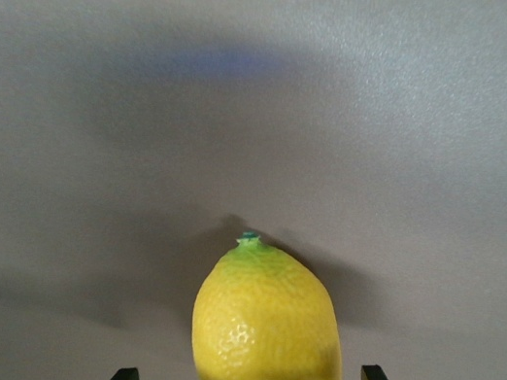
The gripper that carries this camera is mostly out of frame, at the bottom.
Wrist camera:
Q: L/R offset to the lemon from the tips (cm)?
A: right 0.7
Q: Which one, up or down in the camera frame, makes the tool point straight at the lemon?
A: up
